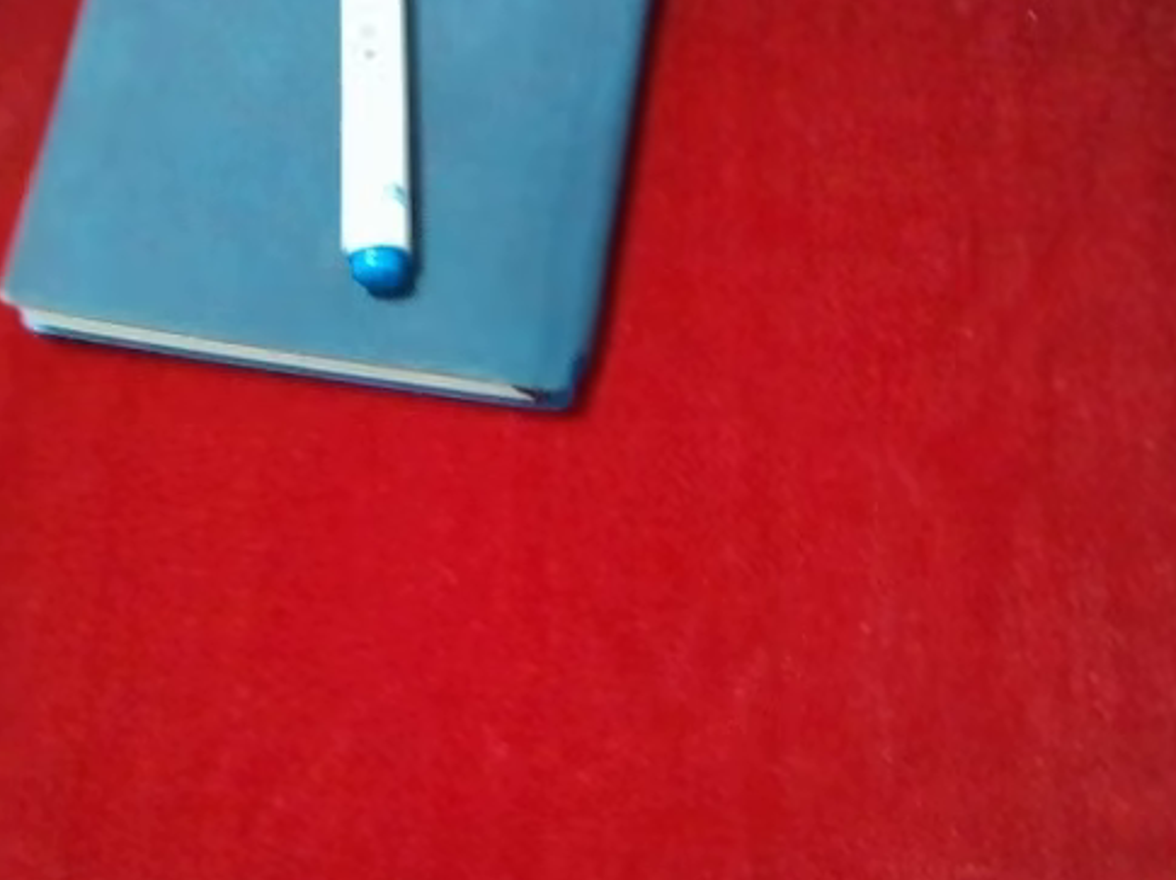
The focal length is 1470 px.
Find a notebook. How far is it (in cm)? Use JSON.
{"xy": [187, 158], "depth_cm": 39.0}
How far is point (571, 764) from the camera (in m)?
0.365
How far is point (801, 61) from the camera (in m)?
0.421
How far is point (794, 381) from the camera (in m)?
0.395
